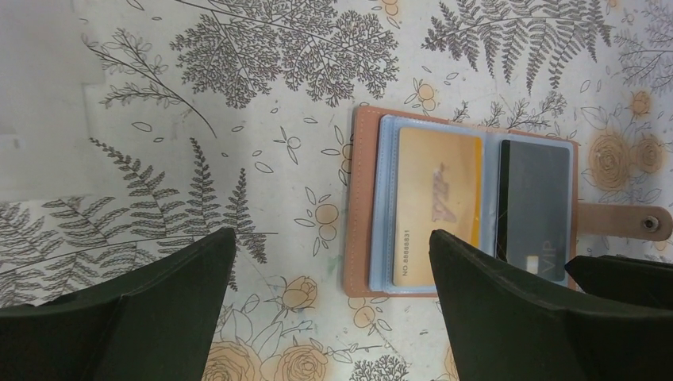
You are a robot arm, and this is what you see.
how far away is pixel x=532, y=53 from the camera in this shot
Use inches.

9.0

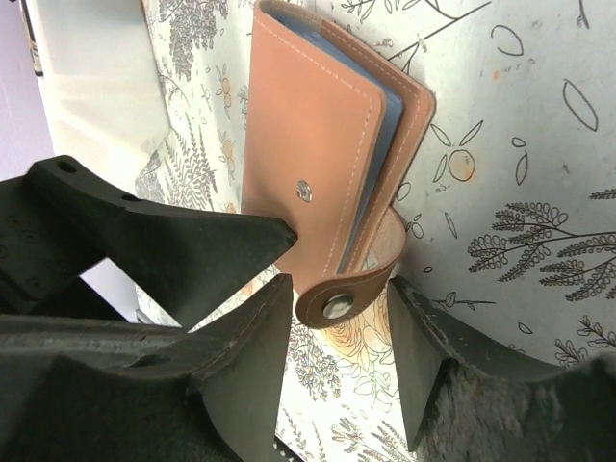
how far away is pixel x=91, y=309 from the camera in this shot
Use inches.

7.6

